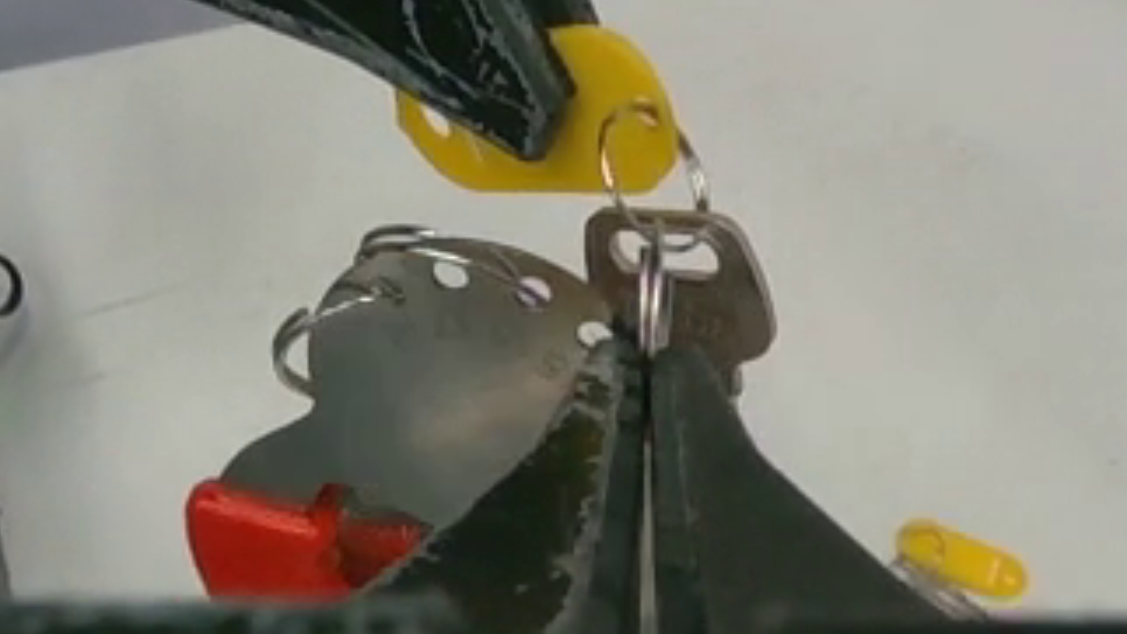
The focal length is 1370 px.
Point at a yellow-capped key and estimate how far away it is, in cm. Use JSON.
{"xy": [950, 555], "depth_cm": 49.7}
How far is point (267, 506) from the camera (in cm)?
17.2
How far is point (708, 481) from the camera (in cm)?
10.1
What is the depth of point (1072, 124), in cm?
72.9
